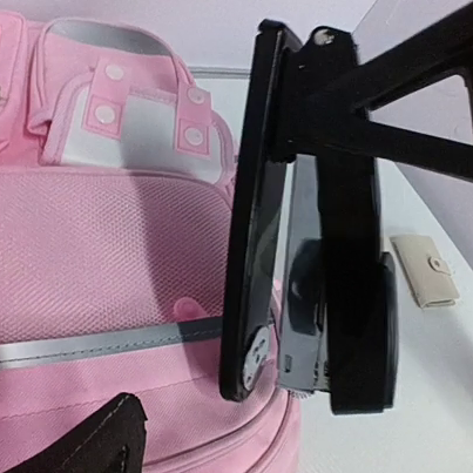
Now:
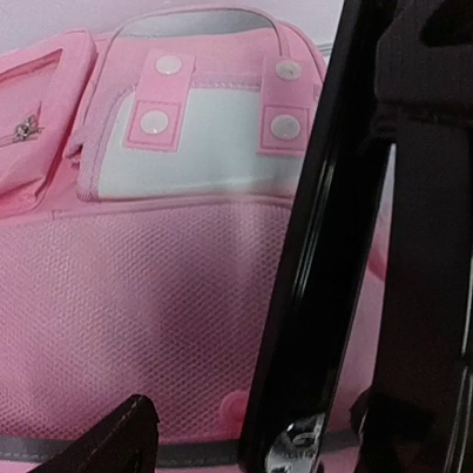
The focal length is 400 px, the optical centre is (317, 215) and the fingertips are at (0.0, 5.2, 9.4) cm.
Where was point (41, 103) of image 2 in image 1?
out of view
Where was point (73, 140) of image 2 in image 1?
[40, 114]
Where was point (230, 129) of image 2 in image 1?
[157, 131]
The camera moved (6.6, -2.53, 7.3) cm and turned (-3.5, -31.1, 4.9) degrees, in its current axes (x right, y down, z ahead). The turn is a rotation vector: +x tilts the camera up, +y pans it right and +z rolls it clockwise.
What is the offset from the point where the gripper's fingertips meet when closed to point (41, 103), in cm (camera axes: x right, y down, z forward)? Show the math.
Same point in image 1: out of view, so can't triangulate
Depth ≈ 17.7 cm
Right of the camera ≈ -15.1 cm
Down from the camera ≈ -6.1 cm
From the fingertips = (right, down, depth) − fingertips = (-15.1, -6.1, 17.7) − (0.0, 5.2, 9.4) = (-15.1, -11.3, 8.3) cm
Is that point where the fingertips would close? no
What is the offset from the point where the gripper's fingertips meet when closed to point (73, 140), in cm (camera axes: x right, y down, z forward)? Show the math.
Same point in image 1: (40, 114)
Lens distortion: too large to triangulate
Depth ≈ 15.4 cm
Right of the camera ≈ -10.9 cm
Down from the camera ≈ -3.4 cm
From the fingertips = (right, down, depth) − fingertips = (-10.9, -3.4, 15.4) − (0.0, 5.2, 9.4) = (-10.9, -8.6, 6.0) cm
Is that point where the fingertips would close? no
